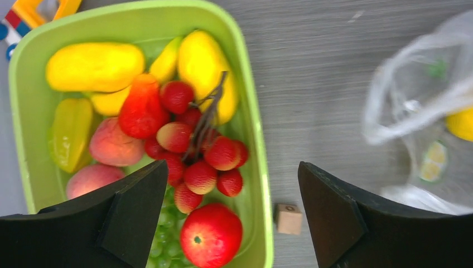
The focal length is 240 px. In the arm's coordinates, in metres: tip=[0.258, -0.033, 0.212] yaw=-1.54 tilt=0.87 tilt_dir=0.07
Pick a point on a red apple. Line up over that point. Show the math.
Red apple: at (211, 237)
Going straight down, the gripper lands at: (238, 149)
Offset right in the picture ≈ -0.032 m
Offset up in the picture ≈ -0.100 m
Picture right, in the arm's axes = (cos(yaw), sin(yaw)) = (cos(-1.54), sin(-1.54)) = (0.031, -1.000)
Picture up, in the arm's axes = (-sin(yaw), cos(yaw)) = (1.000, 0.031)
Move = offset right × picture right + offset up × picture up = -0.032 × (0.031, -1.000) + (-0.100) × (1.000, 0.031) = (-0.101, 0.029) m
Target = tip + move = (0.258, -0.033) + (-0.101, 0.029) = (0.157, -0.004) m
Distance to move = √((-0.101)² + 0.029²) = 0.105 m
Lined up to begin with (within 0.02 m)? 0.105 ≥ 0.02, so no
